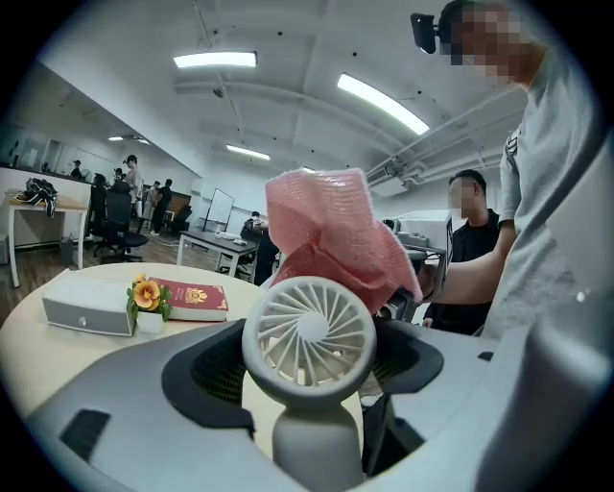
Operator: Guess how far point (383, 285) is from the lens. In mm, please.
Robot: 76
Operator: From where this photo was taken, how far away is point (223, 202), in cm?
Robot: 400.7
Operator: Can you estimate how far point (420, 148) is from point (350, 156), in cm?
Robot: 174.9
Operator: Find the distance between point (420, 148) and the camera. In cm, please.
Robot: 204.7
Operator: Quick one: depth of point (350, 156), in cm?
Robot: 335.9
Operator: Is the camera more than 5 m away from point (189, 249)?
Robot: no
